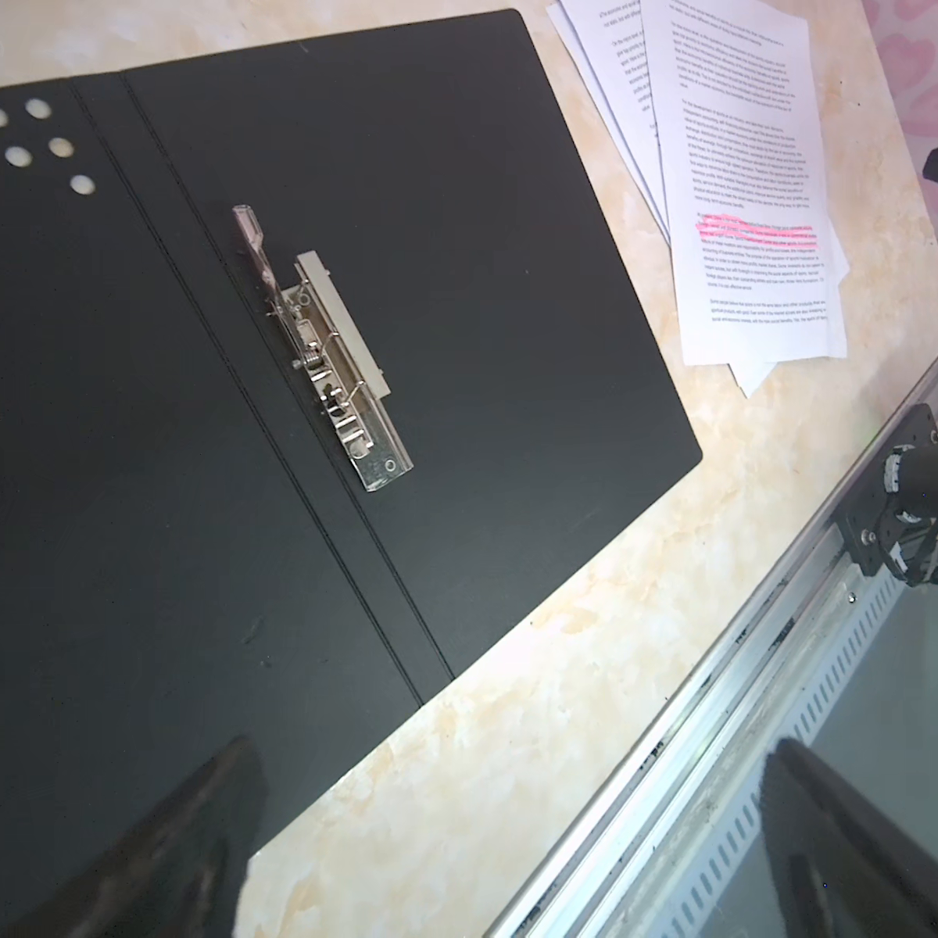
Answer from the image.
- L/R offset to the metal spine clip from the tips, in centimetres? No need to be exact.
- Left 8 centimeters.
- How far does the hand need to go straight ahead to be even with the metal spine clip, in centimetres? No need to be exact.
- Around 19 centimeters.
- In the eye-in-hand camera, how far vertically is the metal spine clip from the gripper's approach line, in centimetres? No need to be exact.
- Up 2 centimeters.
